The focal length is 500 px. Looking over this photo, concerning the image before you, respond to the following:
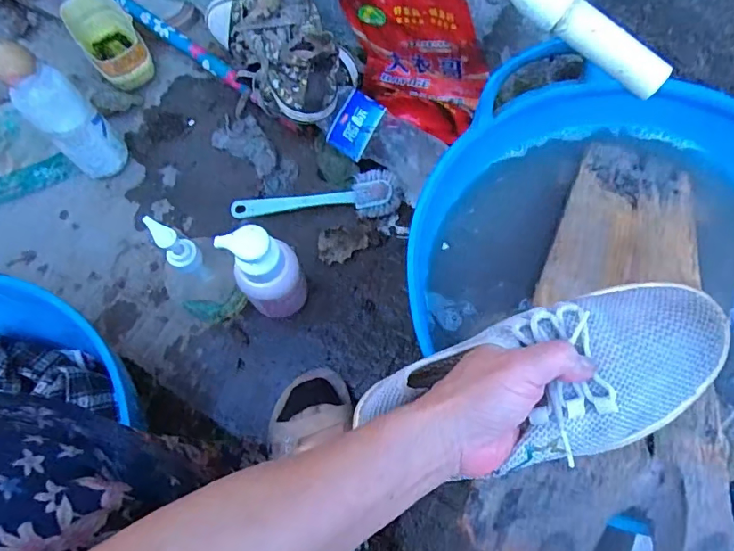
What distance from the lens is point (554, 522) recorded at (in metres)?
0.320

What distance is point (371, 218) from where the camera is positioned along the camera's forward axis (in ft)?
2.059

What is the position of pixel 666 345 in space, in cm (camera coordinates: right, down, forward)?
(16.8, 3.9, 27.9)

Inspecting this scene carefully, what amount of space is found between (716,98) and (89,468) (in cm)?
59.5

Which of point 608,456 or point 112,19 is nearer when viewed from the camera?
point 608,456

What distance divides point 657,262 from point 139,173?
63.3 centimetres

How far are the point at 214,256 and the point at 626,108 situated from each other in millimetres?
462

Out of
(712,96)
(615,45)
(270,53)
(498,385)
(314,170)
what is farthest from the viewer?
(314,170)

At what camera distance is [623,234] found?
0.460 metres

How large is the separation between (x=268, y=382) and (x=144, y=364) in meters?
0.153

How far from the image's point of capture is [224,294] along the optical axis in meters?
0.546

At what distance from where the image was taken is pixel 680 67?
1.627 feet

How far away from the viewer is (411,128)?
0.622 m

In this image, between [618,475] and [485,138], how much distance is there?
0.304m

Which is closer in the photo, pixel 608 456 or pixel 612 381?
pixel 612 381

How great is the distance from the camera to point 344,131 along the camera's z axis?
2.016 feet

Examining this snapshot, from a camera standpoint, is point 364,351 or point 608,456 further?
point 364,351

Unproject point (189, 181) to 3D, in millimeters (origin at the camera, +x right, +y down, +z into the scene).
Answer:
(-242, -128, 677)

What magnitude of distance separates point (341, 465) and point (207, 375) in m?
0.368

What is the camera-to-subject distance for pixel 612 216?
0.471m

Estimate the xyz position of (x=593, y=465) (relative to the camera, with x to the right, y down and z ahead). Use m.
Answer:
(0.155, 0.130, 0.340)

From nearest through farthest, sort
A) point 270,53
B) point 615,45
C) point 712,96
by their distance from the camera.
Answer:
point 615,45 < point 712,96 < point 270,53

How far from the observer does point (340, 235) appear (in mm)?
616
